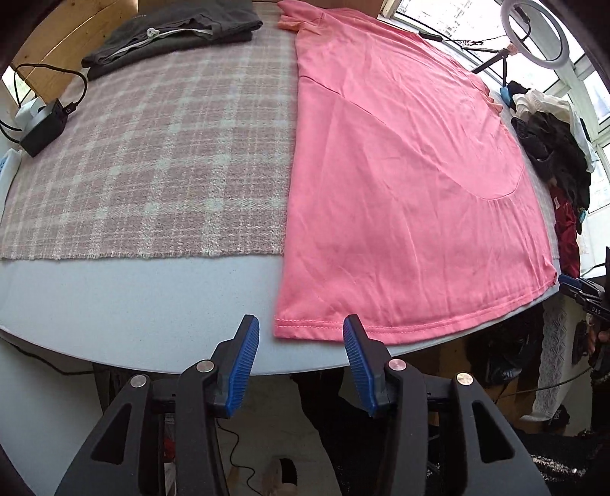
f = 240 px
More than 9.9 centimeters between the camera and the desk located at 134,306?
yes
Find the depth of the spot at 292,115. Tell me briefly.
27.8 centimeters, roughly.
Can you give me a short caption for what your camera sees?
A pink garment lies spread over a white table and a plaid cloth, with two blue-tipped gripper fingers in the foreground.
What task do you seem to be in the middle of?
I seem to be handling laundry, probably about to fold the garment spread out in front of me.
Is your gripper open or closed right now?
It is open, with a clear gap between its two fingers.
